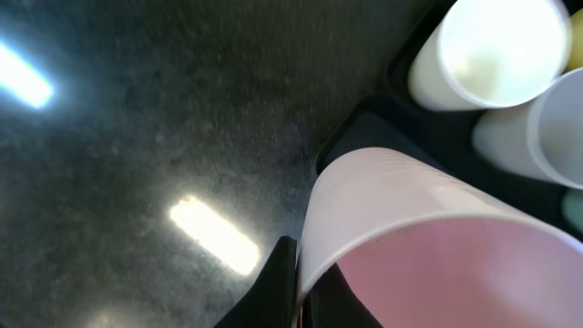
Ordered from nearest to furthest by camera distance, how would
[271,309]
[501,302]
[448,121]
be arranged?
[271,309] < [501,302] < [448,121]

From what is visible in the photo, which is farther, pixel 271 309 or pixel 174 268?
pixel 174 268

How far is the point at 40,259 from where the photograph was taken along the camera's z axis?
0.888 ft

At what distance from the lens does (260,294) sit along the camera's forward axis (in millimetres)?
68

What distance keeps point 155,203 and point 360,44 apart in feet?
0.79

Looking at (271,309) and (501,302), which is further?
(501,302)

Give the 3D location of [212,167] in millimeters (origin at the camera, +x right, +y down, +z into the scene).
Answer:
(-66, 2, 272)

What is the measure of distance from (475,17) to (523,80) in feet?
0.16

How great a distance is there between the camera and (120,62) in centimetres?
27.4

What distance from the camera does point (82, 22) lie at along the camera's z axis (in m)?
0.28

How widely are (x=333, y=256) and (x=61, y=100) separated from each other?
31.1cm

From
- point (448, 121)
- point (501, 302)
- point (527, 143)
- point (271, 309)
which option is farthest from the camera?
point (448, 121)

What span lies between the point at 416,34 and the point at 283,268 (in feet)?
0.86

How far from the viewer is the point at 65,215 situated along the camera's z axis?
0.890ft

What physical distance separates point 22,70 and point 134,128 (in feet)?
0.40

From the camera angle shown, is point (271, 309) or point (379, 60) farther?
point (379, 60)

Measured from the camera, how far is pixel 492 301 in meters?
0.11

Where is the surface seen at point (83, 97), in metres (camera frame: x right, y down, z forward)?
(-0.188, -0.062, 0.273)

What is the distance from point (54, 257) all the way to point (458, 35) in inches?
14.77

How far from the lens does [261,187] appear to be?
0.27 m

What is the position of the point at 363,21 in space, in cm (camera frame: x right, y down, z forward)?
(7.3, -13.3, 27.3)

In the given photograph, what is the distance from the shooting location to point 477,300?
0.368 ft

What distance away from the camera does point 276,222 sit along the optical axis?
0.27 meters
